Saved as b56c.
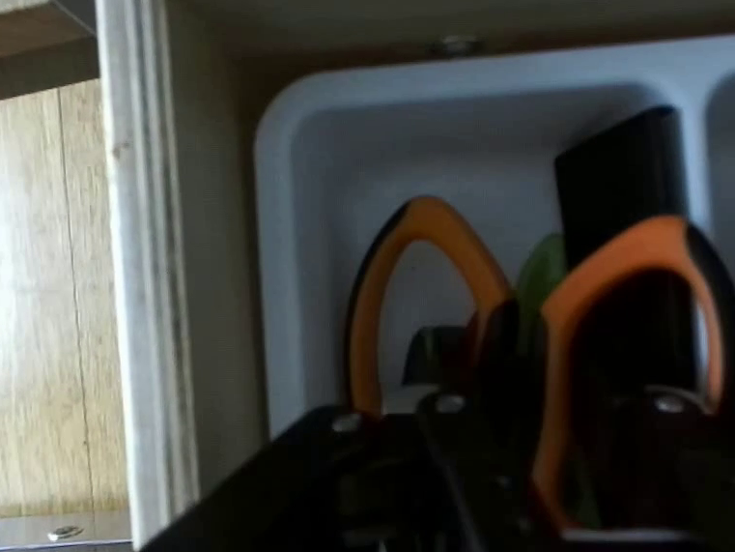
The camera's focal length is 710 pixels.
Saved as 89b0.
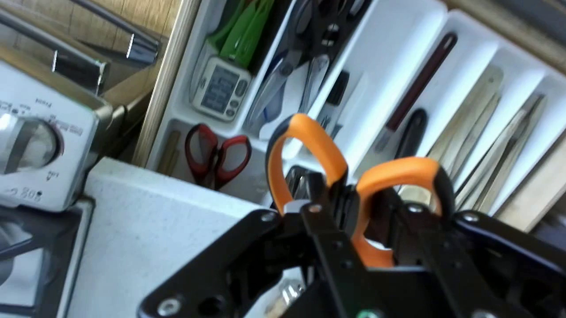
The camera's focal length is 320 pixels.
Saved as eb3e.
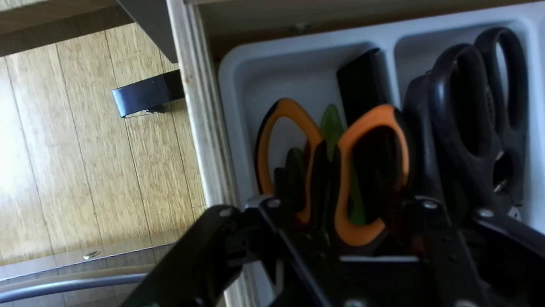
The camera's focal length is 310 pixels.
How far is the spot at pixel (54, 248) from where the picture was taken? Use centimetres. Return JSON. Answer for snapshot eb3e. {"estimate_cm": 89.9}
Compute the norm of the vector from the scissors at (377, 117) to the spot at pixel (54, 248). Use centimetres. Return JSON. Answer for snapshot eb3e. {"estimate_cm": 105.1}
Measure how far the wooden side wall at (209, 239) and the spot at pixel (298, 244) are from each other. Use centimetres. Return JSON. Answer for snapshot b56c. {"estimate_cm": 2.8}
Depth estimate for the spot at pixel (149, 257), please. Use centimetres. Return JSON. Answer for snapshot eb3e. {"estimate_cm": 74.6}
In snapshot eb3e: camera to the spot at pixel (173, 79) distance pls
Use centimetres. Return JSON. {"estimate_cm": 78.1}
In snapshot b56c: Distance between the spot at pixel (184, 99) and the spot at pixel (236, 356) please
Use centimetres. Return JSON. {"estimate_cm": 5.0}
